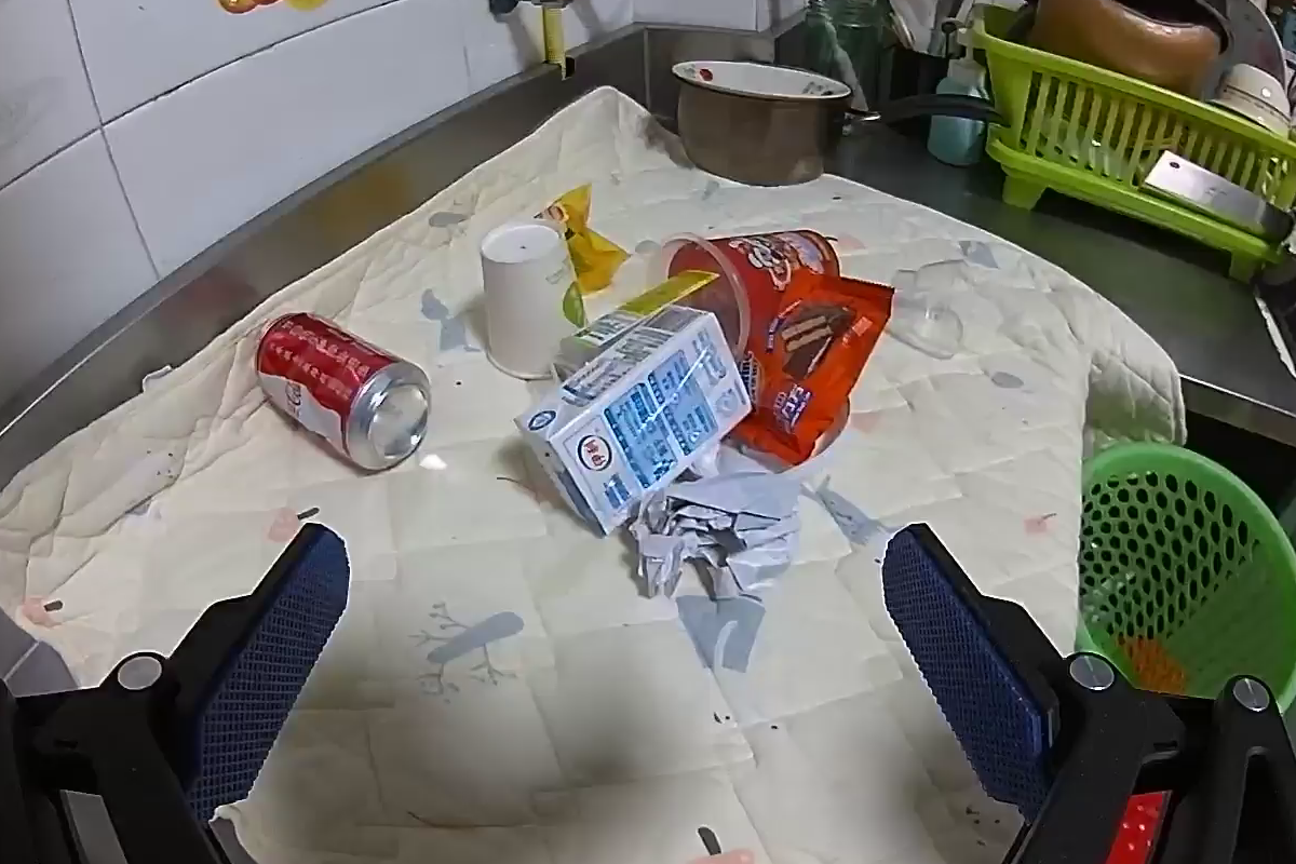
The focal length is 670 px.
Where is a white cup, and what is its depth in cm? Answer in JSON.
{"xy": [528, 271], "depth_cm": 38.7}
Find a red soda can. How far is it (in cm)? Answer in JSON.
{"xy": [341, 388], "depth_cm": 33.7}
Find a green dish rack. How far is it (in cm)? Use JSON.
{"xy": [1080, 130], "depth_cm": 52.3}
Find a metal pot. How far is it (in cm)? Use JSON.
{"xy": [761, 124], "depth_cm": 59.2}
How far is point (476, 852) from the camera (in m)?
0.202
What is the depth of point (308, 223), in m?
0.424
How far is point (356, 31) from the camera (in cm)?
43.1
